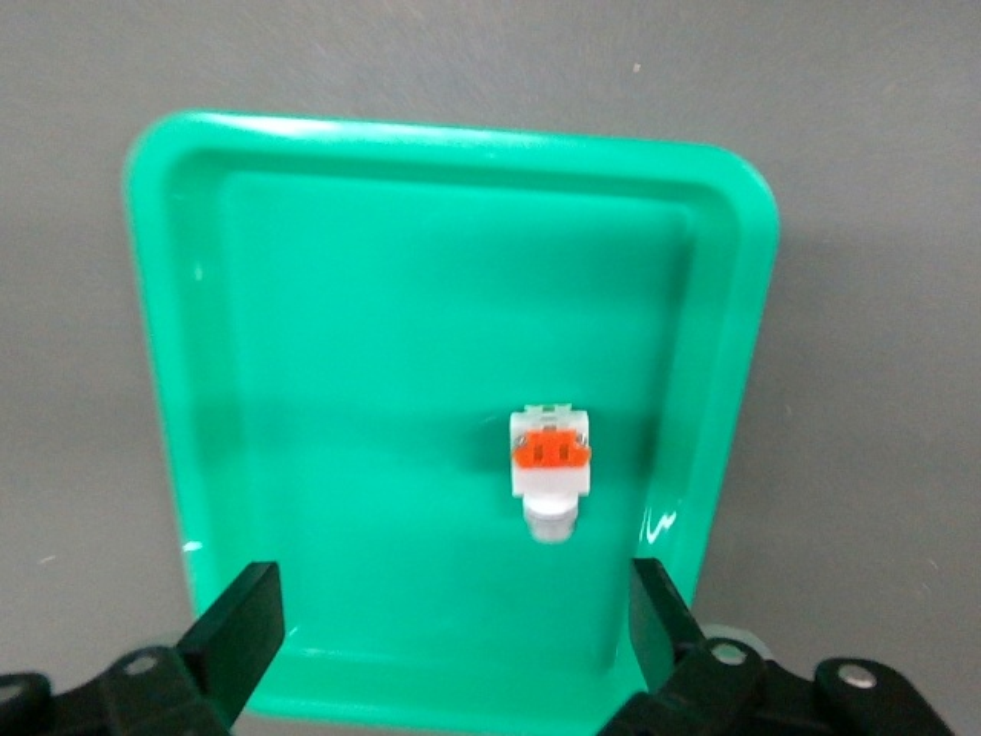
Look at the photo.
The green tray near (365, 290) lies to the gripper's left.
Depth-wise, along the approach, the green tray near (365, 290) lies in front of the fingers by 121 mm.
